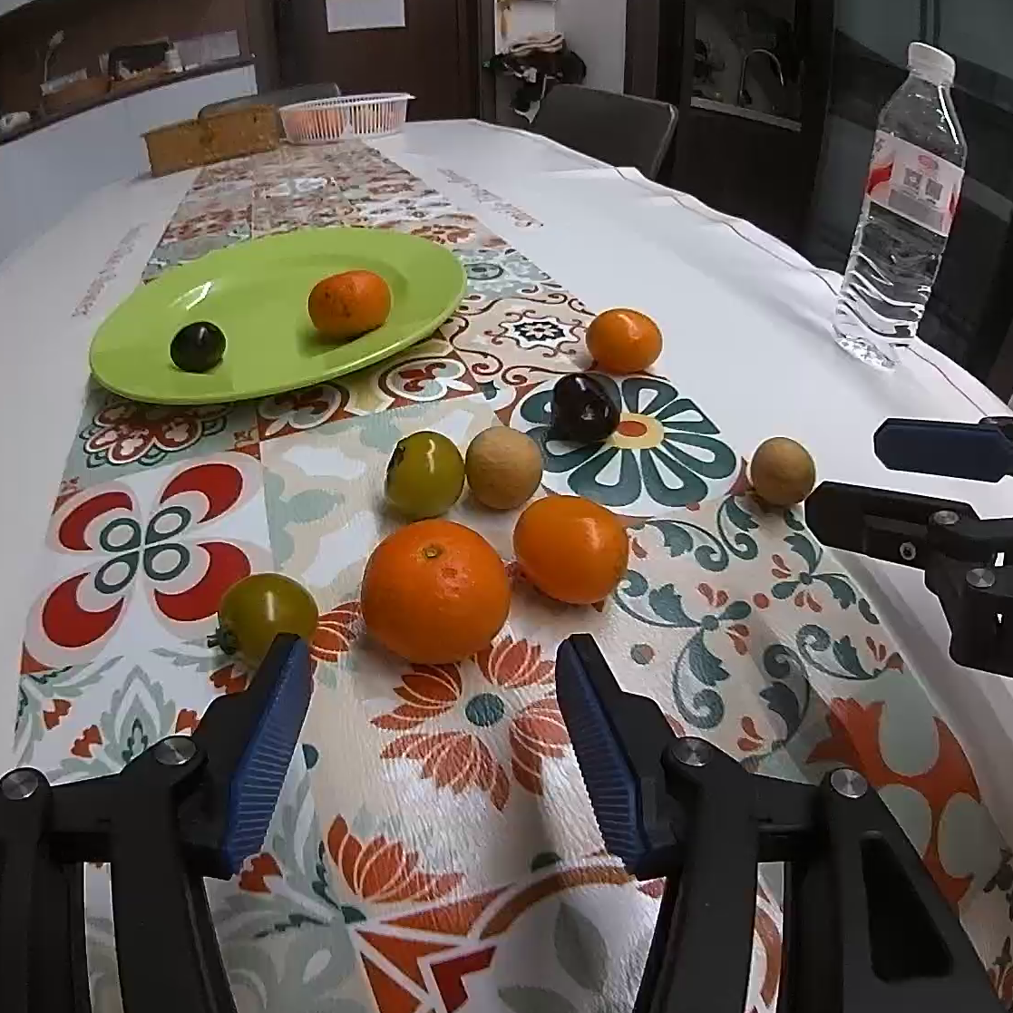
(1) Would a small pan to the left move the green plate at (257, 286) closer to the edge of the picture?
Solution: No.
(2) Which side of the image, left or right, is farther from the small dark fruit at (198, 346)?
Solution: Right.
(3) Suppose the green plate at (257, 286) and a cup placed at the exact middle of the image trade positions. Which way does the green plate at (257, 286) travel, left or right?
Solution: Right.
(4) To get the smaller orange at (571, 548) sliding away from the small dark fruit at (198, 346), which side of it do I hit, left or right, camera view?
Solution: Left.
(5) Under the rule 'ignore the smaller orange at (571, 548) unless it is the farther of it and the small dark fruit at (198, 346) from the lens', is the smaller orange at (571, 548) ignored?
Solution: Yes.
